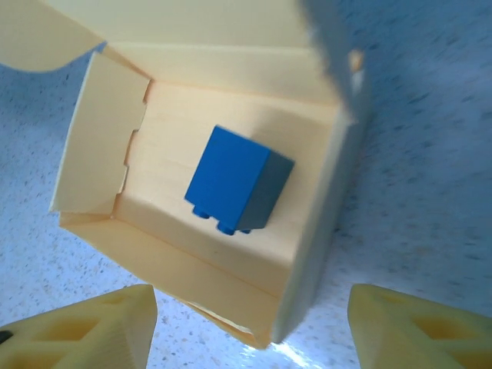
The left-right offset of the box at (x=185, y=67) with respect to the end effector is 1.4in to the left.
The side offset from the fingertips to the blue cube at (x=240, y=178) works out to 0.2in to the left.
The gripper's remaining advance to be level with the box at (x=185, y=67) is 4.1in.
On the wrist cam picture, the box at (x=185, y=67) is away from where the fingers aim, vertically, by 2.3in up.
The gripper's vertical error to the blue cube at (x=240, y=178), expressed in its own frame, is 0.7in up.
